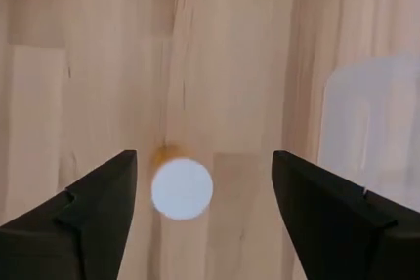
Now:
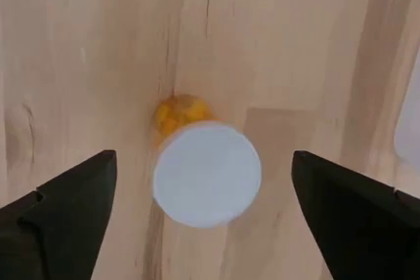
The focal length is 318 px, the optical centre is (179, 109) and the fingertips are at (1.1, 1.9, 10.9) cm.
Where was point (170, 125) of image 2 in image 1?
[162, 161]
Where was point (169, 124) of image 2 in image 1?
[162, 160]
